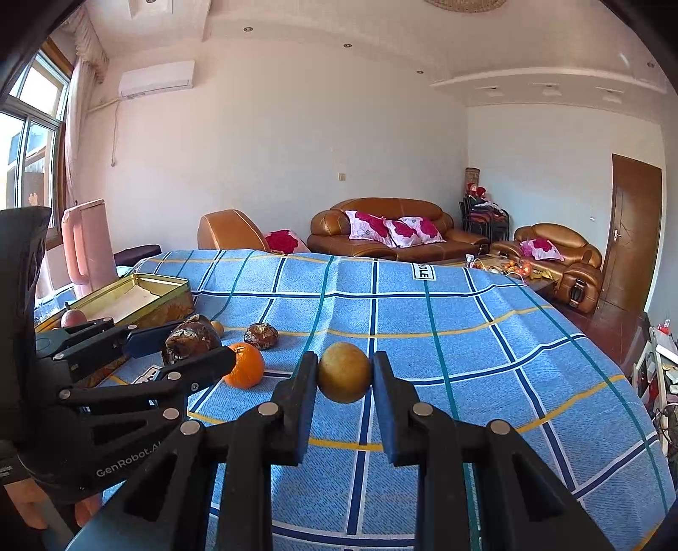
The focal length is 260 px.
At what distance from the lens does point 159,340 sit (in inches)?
5.58

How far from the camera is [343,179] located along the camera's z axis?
111.31 inches

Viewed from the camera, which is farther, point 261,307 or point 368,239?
point 368,239

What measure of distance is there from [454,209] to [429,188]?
705 mm

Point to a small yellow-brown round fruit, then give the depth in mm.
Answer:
(344, 372), 107 mm

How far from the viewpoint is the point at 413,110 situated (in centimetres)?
293.9

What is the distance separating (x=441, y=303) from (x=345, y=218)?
7.753 ft

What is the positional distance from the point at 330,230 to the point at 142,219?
1929mm

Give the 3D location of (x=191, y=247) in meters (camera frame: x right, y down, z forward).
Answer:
(-1.499, -0.440, 2.261)

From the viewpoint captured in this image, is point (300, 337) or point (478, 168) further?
point (478, 168)

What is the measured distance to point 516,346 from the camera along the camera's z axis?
0.236 m

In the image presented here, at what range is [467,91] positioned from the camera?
2.792m

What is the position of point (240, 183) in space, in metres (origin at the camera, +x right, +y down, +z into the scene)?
(-1.021, -1.086, 2.301)

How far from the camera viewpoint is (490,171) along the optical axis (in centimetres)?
344.0

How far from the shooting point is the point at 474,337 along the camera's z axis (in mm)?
280

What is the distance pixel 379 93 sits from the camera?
2.623m

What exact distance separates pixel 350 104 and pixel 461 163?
7.331 feet
